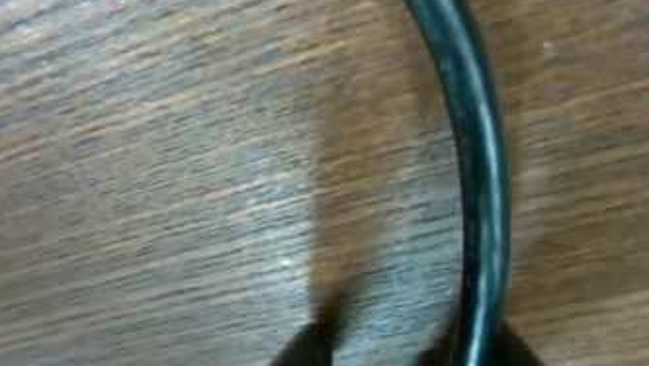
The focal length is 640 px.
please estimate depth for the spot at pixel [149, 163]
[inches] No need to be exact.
3 inches
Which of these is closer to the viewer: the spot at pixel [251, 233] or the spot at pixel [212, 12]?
the spot at pixel [212, 12]
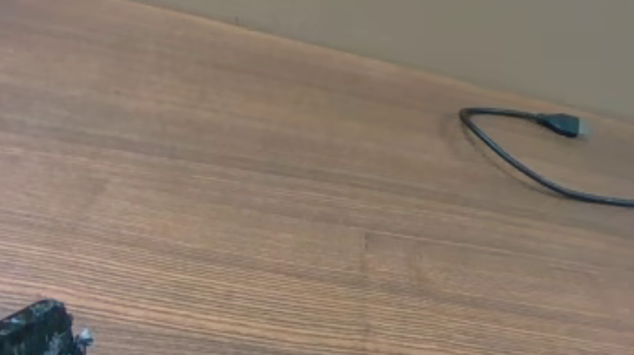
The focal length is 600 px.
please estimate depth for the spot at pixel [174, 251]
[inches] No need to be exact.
13 inches
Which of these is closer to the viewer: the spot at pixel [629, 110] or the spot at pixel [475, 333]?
the spot at pixel [475, 333]
